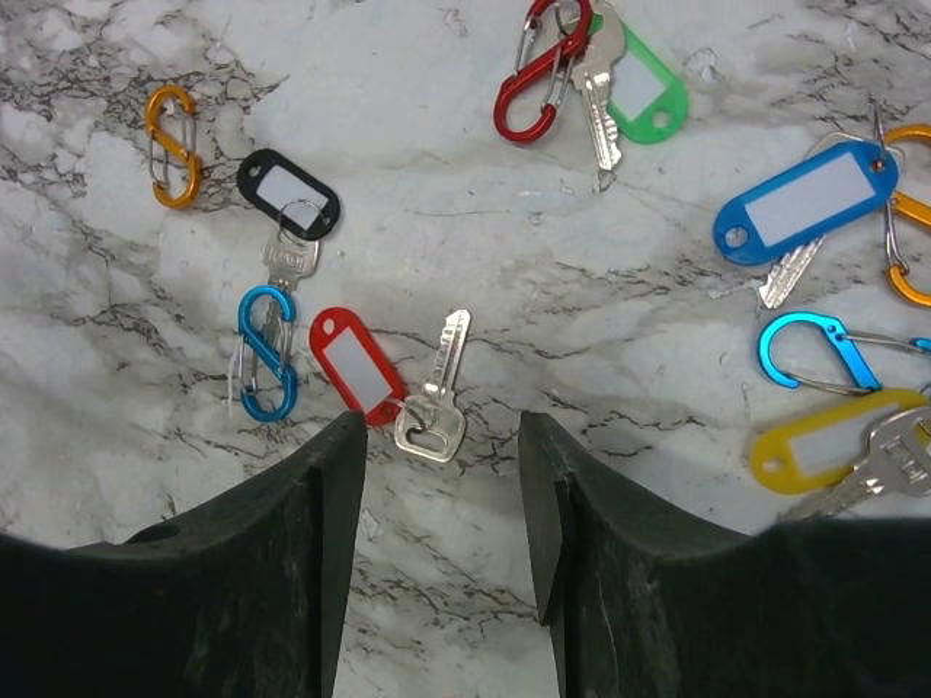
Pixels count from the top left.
The orange carabiner @ column 182, row 151 would end up on which side, right or left, if the picture were turned through 180°?

right

If a hand at the photo's centre retreats from the orange carabiner @ column 182, row 151, does it go right or left?

right

Where should a robot be, right or left of the blue key tag @ column 832, row 188, to pull it away from the side edge of the picture it's nearest?

left

Which way would a fan aimed from the blue key tag @ column 832, row 188 at the silver key @ column 431, row 413 push the air, left or right as seen by the camera?

left

Where, right or left, would the blue carabiner @ column 266, row 352 be in a top-bottom flipped copy of the picture?

left

